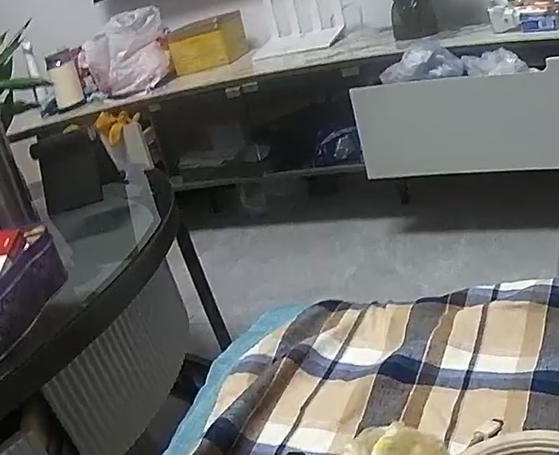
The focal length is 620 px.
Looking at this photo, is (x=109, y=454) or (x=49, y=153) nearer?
(x=109, y=454)

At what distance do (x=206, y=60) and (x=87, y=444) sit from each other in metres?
1.241

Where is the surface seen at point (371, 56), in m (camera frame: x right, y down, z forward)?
(0.185, -0.373, 1.313)

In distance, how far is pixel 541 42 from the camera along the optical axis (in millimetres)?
1128

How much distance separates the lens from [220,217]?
1874mm

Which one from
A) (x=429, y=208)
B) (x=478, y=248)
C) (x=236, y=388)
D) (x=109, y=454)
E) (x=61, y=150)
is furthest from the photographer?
(x=429, y=208)

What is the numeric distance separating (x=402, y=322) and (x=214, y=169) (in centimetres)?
124.1

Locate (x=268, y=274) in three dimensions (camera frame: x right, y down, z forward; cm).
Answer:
(-2.7, 11.1, 150.0)

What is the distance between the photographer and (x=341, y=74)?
138.7 centimetres

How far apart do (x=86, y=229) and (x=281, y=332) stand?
1.216 feet

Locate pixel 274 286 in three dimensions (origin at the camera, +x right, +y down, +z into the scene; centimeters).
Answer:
(-1.1, 13.6, 143.9)

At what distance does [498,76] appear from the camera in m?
1.120

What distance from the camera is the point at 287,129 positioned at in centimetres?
157.3

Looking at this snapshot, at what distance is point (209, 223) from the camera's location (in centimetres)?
186.2

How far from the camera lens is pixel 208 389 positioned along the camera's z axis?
498 mm

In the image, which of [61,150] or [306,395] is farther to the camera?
[61,150]

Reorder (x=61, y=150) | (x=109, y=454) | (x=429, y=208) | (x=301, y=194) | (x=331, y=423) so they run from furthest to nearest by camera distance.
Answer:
(x=301, y=194)
(x=429, y=208)
(x=61, y=150)
(x=109, y=454)
(x=331, y=423)

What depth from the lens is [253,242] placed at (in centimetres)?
167.2

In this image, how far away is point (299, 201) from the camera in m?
1.791

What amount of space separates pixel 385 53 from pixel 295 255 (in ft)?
1.754

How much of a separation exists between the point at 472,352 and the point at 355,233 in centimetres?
110.7

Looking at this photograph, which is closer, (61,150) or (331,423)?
(331,423)

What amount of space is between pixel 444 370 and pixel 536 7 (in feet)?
3.489
